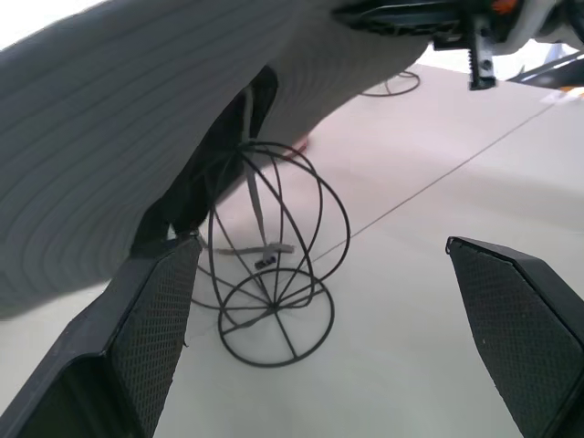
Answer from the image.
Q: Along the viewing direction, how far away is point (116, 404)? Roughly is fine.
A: around 6 cm
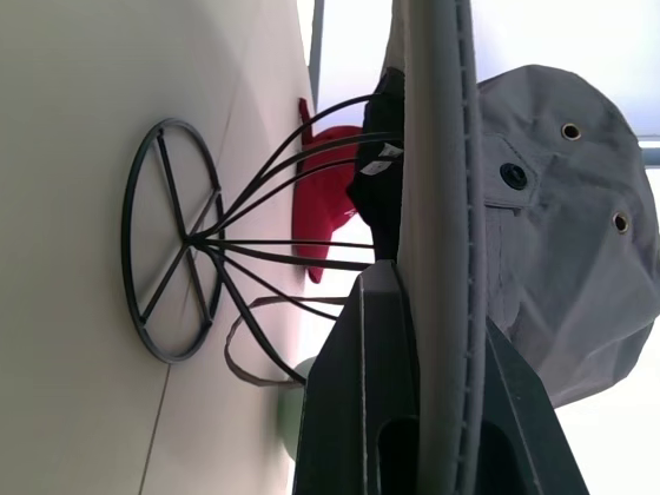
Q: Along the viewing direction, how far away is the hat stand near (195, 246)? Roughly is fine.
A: around 26 cm
